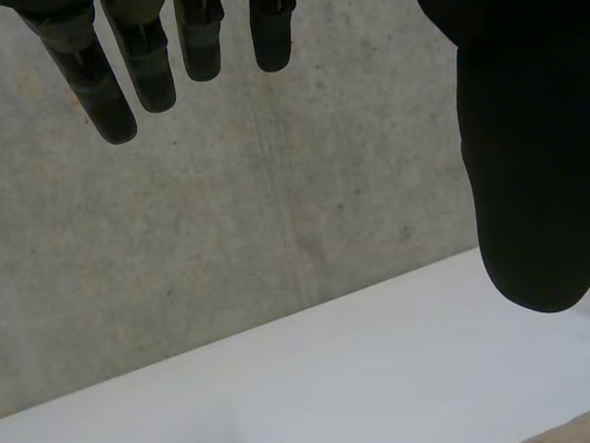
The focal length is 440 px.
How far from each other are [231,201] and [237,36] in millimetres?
247

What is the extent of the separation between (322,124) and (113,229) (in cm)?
36.4

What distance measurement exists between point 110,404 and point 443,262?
0.595 meters

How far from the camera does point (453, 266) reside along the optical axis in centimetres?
77.7

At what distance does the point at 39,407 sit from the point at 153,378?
6.67 inches

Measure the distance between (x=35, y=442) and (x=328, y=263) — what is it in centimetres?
49.1

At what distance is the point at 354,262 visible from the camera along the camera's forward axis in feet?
2.506

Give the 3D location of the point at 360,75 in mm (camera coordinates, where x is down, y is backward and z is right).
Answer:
(-240, -728, 108)

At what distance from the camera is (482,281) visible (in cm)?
69.8

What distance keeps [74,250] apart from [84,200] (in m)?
0.074

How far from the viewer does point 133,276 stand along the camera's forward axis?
2.134ft

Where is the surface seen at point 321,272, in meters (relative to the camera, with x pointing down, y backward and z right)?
(0.088, -0.747, 0.045)

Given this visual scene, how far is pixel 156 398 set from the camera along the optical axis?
0.588 metres

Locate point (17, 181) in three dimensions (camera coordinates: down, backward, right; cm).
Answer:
(-5.5, -58.9, -38.0)

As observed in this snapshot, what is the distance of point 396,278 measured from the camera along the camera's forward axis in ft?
2.550

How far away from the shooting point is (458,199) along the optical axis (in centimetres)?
81.7

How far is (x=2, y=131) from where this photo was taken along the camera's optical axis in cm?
57.6

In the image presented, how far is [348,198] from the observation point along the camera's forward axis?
746 mm
